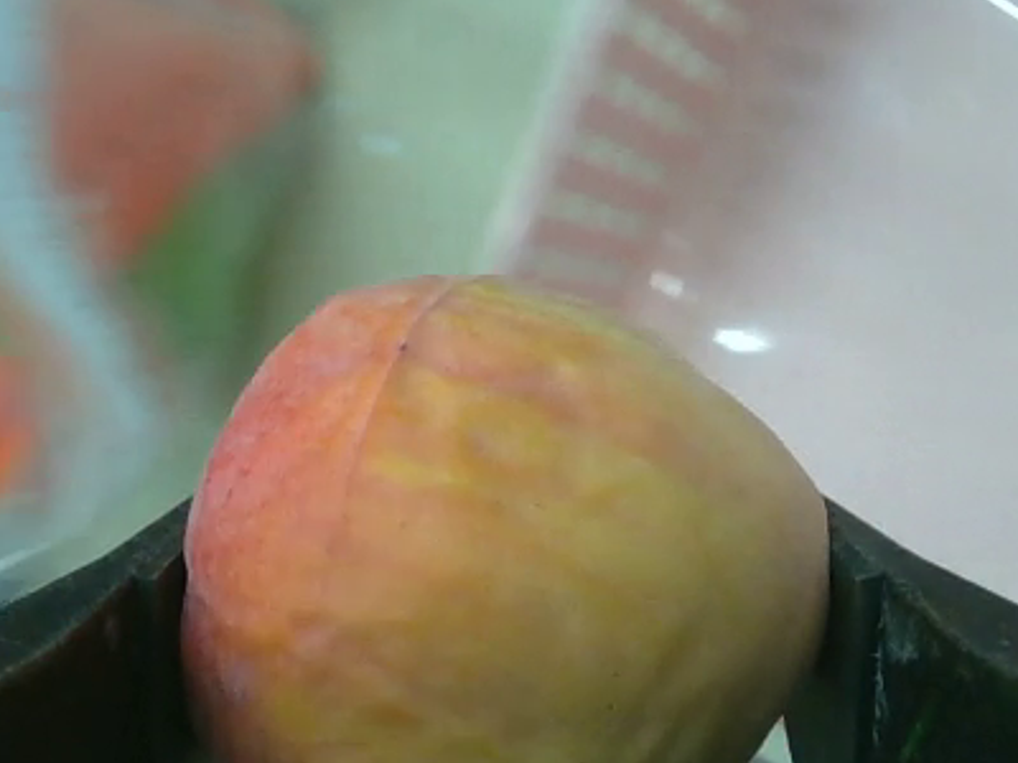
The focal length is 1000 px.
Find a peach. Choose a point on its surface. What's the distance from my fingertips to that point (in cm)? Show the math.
Where the fingertips would meet: pixel (508, 496), depth ≈ 15.0 cm
Peach: pixel (500, 581), depth ≈ 9.2 cm
Ahead = object depth - fingertip depth = 9.2 - 15.0 = -5.8 cm
Right of the fingertips ≈ 0.0 cm
Down from the fingertips ≈ 0.2 cm
Total distance = √(ahead² + right² + down²) = √((-5.8)² + 0.0² + 0.2²) = 5.8 cm
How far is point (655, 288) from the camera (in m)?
0.289
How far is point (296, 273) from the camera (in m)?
0.348
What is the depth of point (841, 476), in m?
0.270
